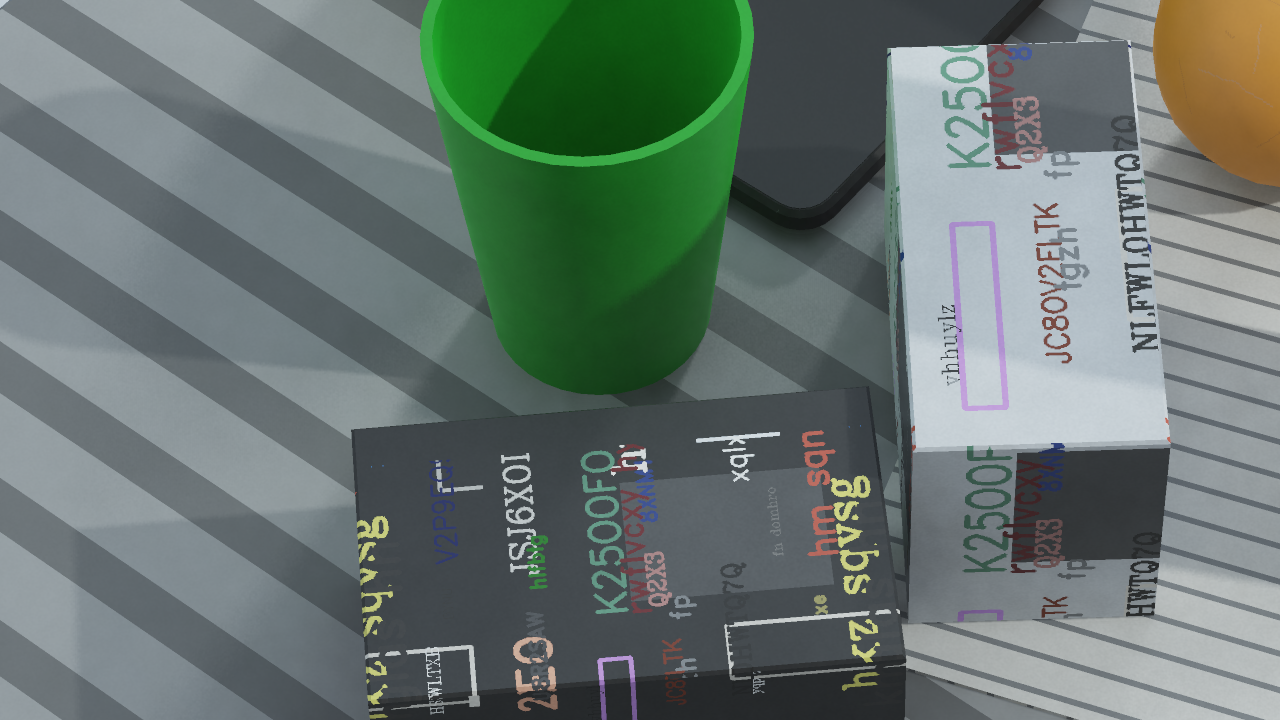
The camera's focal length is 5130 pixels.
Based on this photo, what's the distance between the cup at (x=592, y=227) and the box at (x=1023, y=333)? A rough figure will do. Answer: Around 0.1 meters, point to point.
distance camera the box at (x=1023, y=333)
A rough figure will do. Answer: Depth: 1.2 meters.
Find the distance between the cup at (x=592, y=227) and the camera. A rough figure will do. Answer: Depth: 1.2 meters.
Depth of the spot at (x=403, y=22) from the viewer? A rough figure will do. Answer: It's roughly 1.4 meters from the lens.
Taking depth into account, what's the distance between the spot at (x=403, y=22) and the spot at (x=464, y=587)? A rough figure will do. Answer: Around 0.2 meters, point to point.
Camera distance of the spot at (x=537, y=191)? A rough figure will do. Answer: Depth: 1.2 meters.
